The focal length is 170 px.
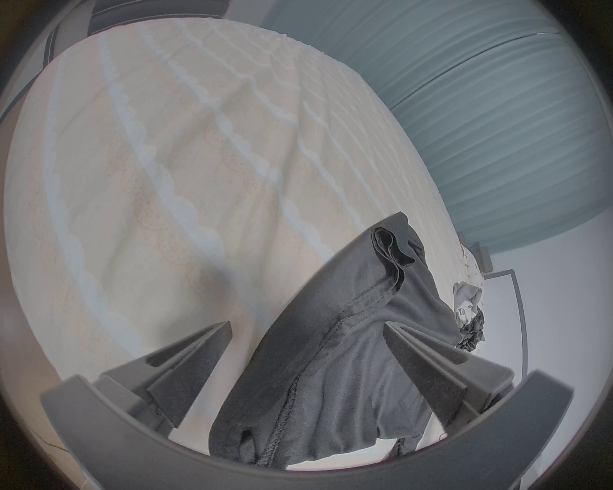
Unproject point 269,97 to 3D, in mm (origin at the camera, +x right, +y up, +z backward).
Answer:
(-45, 183, -162)

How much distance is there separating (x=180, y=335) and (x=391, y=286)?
208 mm

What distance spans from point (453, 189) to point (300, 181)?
5.438 ft

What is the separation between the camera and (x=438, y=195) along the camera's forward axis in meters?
0.84

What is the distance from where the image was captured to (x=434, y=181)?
1.17m

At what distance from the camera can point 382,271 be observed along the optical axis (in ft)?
0.63

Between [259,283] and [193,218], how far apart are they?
6.2cm

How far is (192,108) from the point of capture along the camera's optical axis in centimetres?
10.3

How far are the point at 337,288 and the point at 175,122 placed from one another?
0.661ft

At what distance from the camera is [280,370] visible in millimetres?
91

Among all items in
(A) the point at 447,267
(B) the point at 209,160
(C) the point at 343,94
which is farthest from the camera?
(A) the point at 447,267

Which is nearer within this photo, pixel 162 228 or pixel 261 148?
pixel 162 228

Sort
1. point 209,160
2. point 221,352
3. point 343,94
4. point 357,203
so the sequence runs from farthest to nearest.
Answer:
1. point 343,94
2. point 357,203
3. point 209,160
4. point 221,352

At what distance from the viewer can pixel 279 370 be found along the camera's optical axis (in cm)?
9.1

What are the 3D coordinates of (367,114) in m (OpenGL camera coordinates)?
(0.190, 0.397, -0.403)

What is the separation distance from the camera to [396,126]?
0.67 m

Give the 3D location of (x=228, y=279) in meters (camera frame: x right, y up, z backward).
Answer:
(-0.049, -0.022, -0.099)

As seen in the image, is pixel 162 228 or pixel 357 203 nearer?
pixel 162 228

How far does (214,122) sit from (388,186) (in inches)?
12.04

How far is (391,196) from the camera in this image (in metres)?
0.29

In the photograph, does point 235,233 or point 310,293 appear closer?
point 235,233

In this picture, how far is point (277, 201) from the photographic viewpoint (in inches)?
5.30
